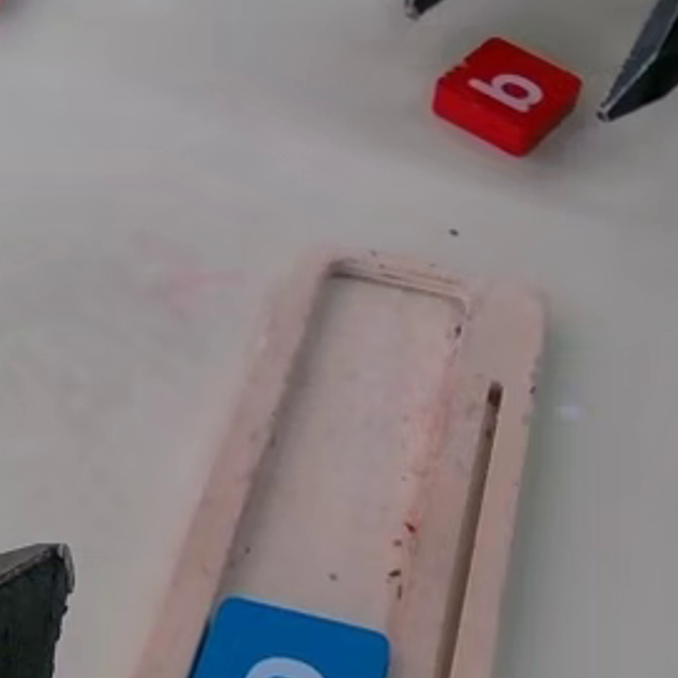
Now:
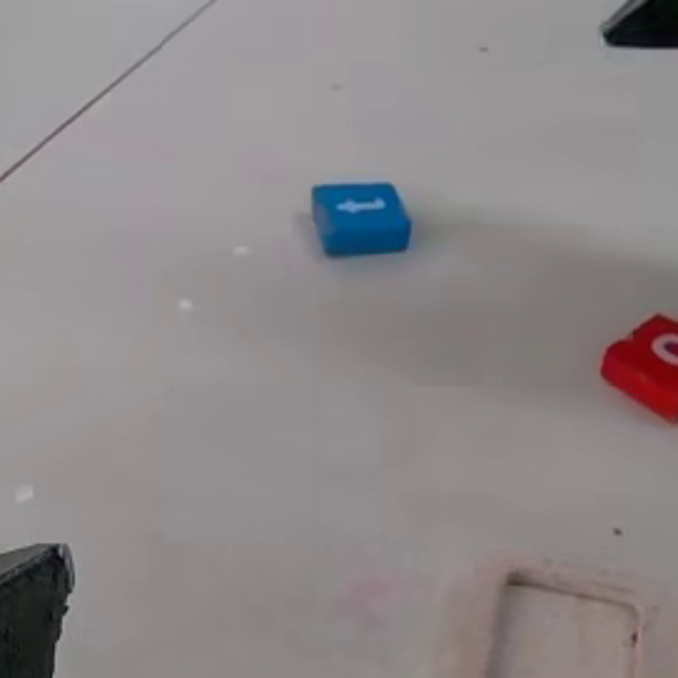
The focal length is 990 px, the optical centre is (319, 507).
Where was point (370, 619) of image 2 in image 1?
[181, 310]
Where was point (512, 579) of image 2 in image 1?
[335, 271]
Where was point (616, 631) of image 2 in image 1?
[440, 323]
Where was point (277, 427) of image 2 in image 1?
[101, 122]
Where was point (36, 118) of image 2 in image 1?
out of view
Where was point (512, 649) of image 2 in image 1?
[327, 338]
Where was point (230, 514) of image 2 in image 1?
[41, 207]
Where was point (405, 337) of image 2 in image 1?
[250, 36]
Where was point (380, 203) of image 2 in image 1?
out of view
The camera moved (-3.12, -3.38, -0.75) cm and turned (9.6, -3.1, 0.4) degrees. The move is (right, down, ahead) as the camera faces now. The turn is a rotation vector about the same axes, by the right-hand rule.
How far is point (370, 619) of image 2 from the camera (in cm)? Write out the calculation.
In image 1: (181, 310)
Lens distortion: small
Without the rotation = (181, 310) rotated by (-9.6, 3.1, -0.4) degrees = (237, 480)
Parallax in y = 480 - 619 = -139 px
Pixels from centre = 480 - 507 = -27 px
Depth = (focal length * move down - pixels from centre * move ahead) / parallax = (990 * (-3.38) - (-27) * (-0.75)) / (-139) = (-3346.2 - 20.25) / (-139) = -3366.45 / (-139) = 24.2 cm
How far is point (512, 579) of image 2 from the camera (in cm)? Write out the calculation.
In image 1: (335, 271)
Lens distortion: small
Without the rotation = (335, 271) rotated by (-9.6, 3.1, -0.4) degrees = (387, 441)
Parallax in y = 441 - 579 = -138 px
Pixels from centre = 441 - 507 = -66 px
Depth = (focal length * move down - pixels from centre * move ahead) / parallax = (990 * (-3.38) - (-66) * (-0.75)) / (-138) = (-3346.2 - 49.5) / (-138) = -3395.7 / (-138) = 24.6 cm
